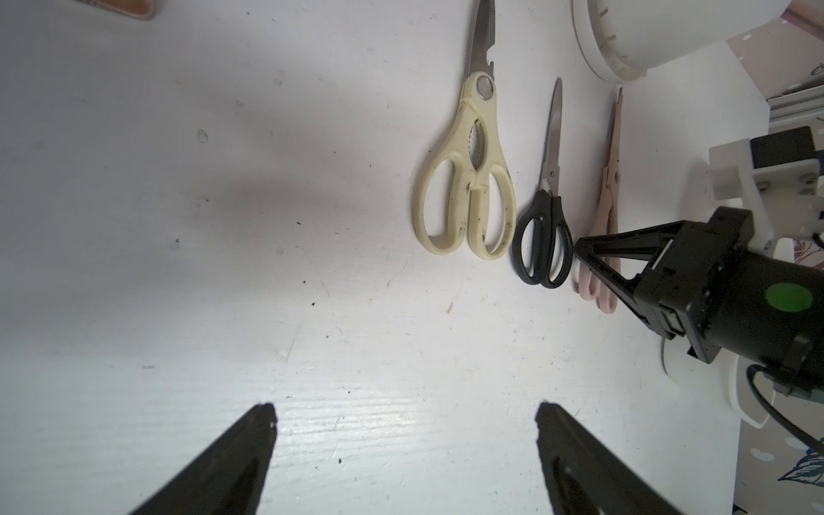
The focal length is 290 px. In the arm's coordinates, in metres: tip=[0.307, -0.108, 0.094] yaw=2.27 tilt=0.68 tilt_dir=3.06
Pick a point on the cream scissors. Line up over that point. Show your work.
Cream scissors: pixel (468, 215)
Spot straight below the gripper: (337, 344)
Error right in the picture: about 0.083 m
Error up in the picture: about 0.072 m
Picture right, in the arm's axes = (cos(yaw), sin(yaw)) = (cos(2.27), sin(2.27)) = (-0.644, 0.765)
Picture up, in the arm's axes = (-sin(yaw), cos(yaw)) = (-0.765, -0.644)
Move = error right * picture right + error up * picture up = 0.083 * (-0.644, 0.765) + 0.072 * (-0.765, -0.644) = (-0.109, 0.017) m
Goal = tip + move = (0.307, -0.108) + (-0.109, 0.017) = (0.198, -0.091) m
Distance to move = sqrt((-0.109)^2 + 0.017^2) = 0.110 m
Lined up before the move (within 0.02 m)? 0.110 >= 0.02, so no
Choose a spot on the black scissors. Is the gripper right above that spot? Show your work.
Black scissors: pixel (545, 211)
Spot straight below the gripper: (337, 344)
Error right in the picture: about 0.167 m
Error up in the picture: about 0.080 m
Picture right, in the arm's axes = (cos(yaw), sin(yaw)) = (cos(2.27), sin(2.27)) = (-0.644, 0.765)
Picture up, in the arm's axes = (-sin(yaw), cos(yaw)) = (-0.765, -0.644)
Move = error right * picture right + error up * picture up = 0.167 * (-0.644, 0.765) + 0.080 * (-0.765, -0.644) = (-0.169, 0.076) m
Goal = tip + move = (0.307, -0.108) + (-0.169, 0.076) = (0.138, -0.032) m
Distance to move = sqrt((-0.169)^2 + 0.076^2) = 0.185 m
Lined up (within 0.02 m)? 0.185 >= 0.02, so no
